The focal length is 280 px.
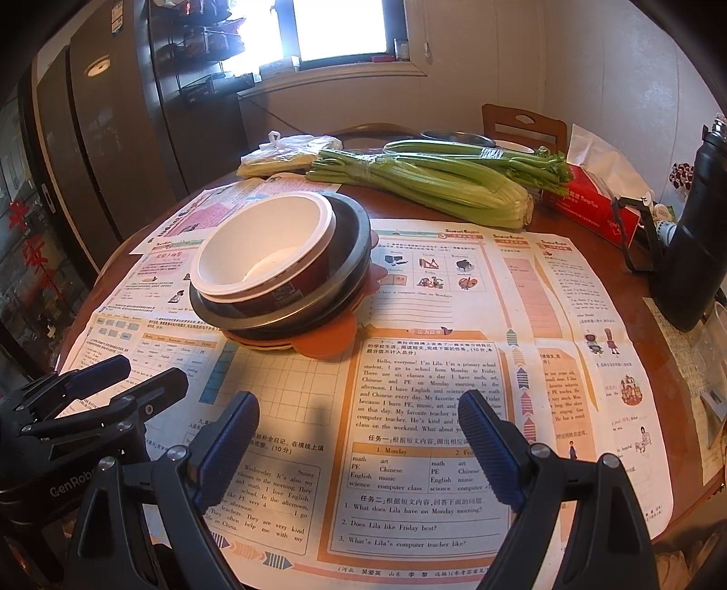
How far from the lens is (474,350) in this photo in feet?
0.65

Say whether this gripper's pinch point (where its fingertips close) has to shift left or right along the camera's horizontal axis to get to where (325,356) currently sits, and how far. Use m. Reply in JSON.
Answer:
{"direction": "left", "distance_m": 0.024}

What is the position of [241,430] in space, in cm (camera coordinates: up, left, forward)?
(-4.3, 4.5, 9.2)

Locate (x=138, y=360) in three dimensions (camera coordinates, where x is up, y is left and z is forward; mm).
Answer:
(-45, 231, 219)

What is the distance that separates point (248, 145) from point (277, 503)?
157.4 centimetres

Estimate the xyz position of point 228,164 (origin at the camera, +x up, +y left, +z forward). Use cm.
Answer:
(71.1, 61.3, 104.4)

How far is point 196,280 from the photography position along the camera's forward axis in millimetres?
163

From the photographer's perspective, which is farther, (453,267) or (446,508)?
(453,267)

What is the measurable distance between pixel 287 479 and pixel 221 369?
0.351 feet

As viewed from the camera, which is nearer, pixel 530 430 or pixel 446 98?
pixel 530 430

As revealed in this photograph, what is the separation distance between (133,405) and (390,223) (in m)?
0.33

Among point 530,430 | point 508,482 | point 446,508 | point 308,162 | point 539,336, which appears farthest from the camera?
point 308,162

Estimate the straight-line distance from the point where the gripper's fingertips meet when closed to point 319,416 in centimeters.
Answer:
6.1

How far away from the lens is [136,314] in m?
0.27

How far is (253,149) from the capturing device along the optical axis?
1.23m

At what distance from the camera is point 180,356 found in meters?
0.22

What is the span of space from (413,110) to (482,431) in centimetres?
142.5

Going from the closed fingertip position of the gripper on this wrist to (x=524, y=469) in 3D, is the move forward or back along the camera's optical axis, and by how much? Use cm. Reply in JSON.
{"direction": "back", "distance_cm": 6.6}

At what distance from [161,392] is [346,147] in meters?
1.42

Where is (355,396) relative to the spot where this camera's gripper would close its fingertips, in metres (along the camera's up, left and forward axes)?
(-0.017, 0.005, 0.053)

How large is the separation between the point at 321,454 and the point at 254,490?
5.0 centimetres

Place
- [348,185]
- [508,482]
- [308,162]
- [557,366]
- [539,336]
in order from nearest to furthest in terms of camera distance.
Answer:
[508,482], [557,366], [539,336], [348,185], [308,162]

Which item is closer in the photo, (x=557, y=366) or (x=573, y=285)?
(x=557, y=366)

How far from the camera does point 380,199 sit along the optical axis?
1.317 ft

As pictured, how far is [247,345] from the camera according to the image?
0.613ft

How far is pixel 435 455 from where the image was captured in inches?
5.94

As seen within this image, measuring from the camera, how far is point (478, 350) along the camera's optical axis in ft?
0.65
